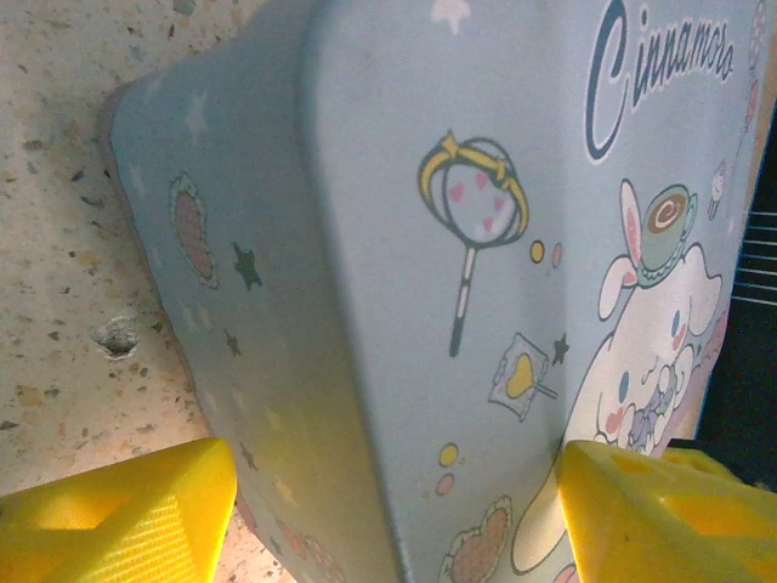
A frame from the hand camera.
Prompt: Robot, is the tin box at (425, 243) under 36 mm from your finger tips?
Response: No

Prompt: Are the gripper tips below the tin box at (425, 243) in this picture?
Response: Yes

